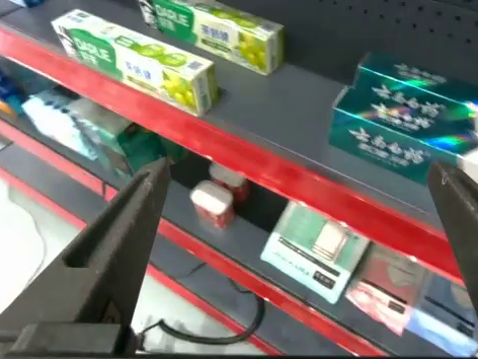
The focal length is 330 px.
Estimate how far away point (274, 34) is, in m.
0.389
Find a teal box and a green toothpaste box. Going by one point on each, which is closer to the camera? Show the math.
Teal box: pixel (379, 132), depth: about 30.3 cm
Green toothpaste box: pixel (314, 249), depth: about 66.4 cm
Comparison: 30.3 < 66.4
Answer: teal box
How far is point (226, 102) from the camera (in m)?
0.388
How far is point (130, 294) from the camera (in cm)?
9.2
